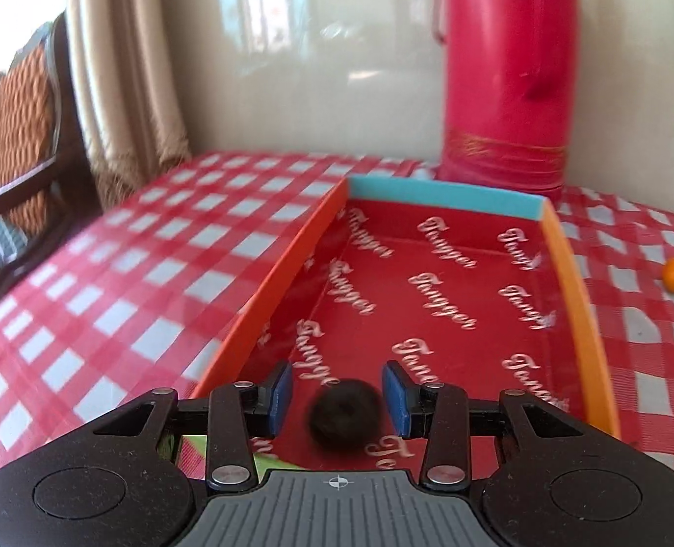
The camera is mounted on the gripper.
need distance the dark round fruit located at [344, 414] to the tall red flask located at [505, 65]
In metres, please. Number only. 0.306
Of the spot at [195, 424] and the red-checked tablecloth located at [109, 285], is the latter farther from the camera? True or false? true
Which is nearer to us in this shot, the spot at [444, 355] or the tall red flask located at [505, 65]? spot at [444, 355]
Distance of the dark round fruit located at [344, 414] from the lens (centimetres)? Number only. 16.4
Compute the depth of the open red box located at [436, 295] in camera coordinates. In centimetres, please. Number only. 25.4
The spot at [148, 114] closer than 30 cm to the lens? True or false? false
